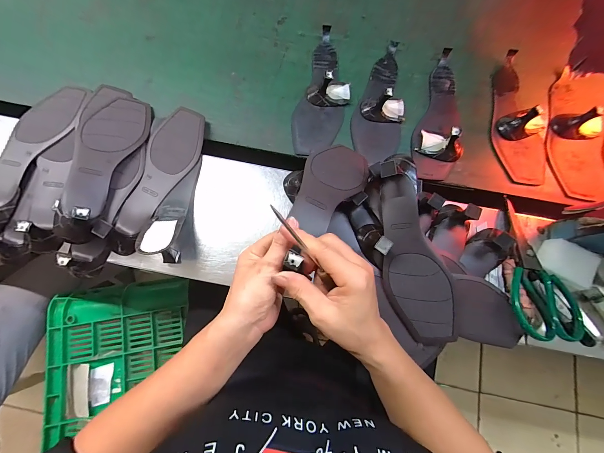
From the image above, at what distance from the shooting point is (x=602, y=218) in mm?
342

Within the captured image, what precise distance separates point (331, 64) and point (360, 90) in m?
0.077

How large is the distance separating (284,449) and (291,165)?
37.0cm

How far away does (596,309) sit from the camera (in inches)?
15.75

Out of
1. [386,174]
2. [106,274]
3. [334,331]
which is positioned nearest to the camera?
[334,331]

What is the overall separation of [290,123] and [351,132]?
0.112 metres

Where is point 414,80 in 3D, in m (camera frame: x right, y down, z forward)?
(0.210, -0.275, 0.502)

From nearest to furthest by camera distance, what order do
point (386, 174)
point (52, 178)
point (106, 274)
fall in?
point (386, 174) → point (52, 178) → point (106, 274)

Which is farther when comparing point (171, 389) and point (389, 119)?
point (389, 119)

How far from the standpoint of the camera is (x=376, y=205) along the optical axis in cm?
39.5

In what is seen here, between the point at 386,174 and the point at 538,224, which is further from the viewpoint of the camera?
the point at 538,224

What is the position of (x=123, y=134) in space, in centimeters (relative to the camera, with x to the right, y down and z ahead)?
(-28.4, -14.6, 42.4)

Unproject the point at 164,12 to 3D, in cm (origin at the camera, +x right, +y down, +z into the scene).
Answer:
(-27.3, -42.5, 53.2)

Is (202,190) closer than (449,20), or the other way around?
(202,190)

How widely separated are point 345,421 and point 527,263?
354 millimetres

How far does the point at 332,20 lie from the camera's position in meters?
0.528

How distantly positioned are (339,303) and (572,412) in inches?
62.02

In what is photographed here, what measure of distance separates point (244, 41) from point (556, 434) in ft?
5.896

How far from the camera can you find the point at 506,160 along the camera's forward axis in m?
0.474

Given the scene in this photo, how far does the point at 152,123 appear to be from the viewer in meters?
0.451

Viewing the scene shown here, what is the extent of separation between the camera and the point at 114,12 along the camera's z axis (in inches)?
20.80

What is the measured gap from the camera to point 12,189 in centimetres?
39.7

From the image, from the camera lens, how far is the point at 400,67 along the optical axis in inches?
19.95
